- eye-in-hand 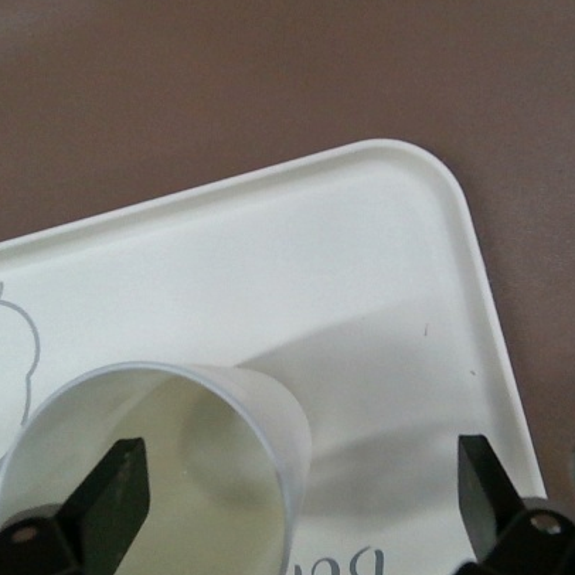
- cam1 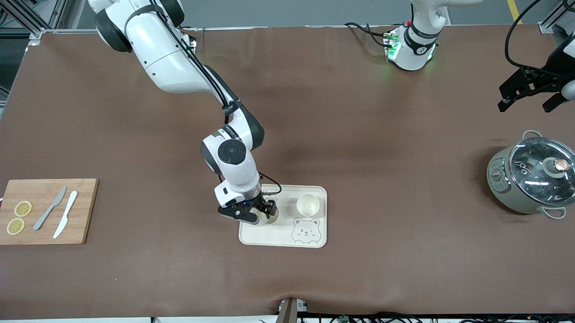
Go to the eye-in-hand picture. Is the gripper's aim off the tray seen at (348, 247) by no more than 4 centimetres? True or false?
False.
